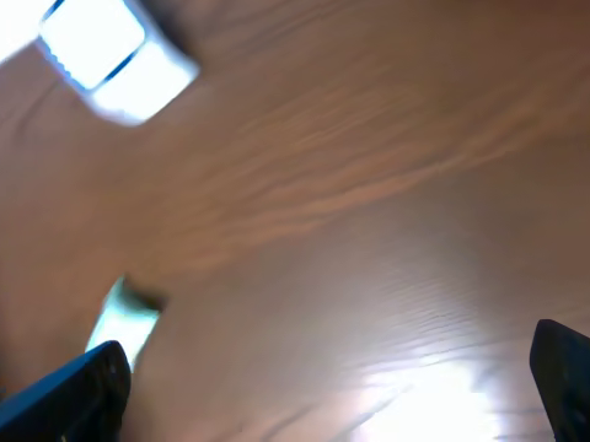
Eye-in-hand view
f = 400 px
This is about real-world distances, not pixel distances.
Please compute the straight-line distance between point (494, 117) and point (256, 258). roughly 27.5 cm
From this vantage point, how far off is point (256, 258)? roughly 43.8 cm
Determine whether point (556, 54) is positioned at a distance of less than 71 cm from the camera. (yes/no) yes
